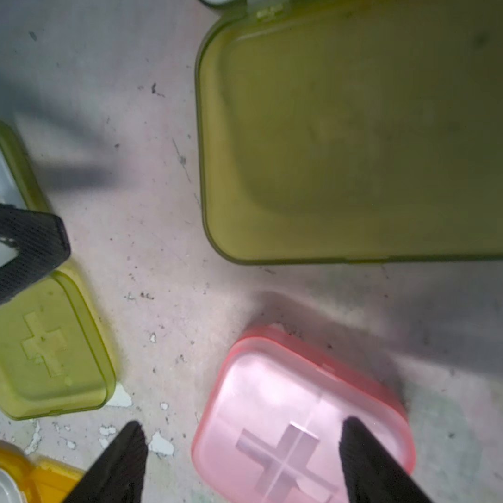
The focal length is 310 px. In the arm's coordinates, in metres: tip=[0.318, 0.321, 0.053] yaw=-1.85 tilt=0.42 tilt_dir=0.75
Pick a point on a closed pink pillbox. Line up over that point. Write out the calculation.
Closed pink pillbox: pixel (267, 395)
Where the gripper would land: (257, 386)
Error right in the picture ≈ 0.004 m
Error up in the picture ≈ -0.003 m
Picture right, in the arm's axes = (cos(yaw), sin(yaw)) = (cos(-1.85), sin(-1.85)) = (-0.276, -0.961)
Picture up, in the arm's axes = (-sin(yaw), cos(yaw)) = (0.961, -0.276)
Move = error right · picture right + error up · picture up = 0.004 · (-0.276, -0.961) + (-0.003) · (0.961, -0.276) = (-0.004, -0.003) m
Goal = tip + move = (0.318, 0.321) + (-0.004, -0.003) = (0.314, 0.318) m
Length of the move = √((-0.004)² + (-0.003)²) = 0.005 m
Lined up to begin with (within 0.02 m)? 0.005 < 0.02, so yes
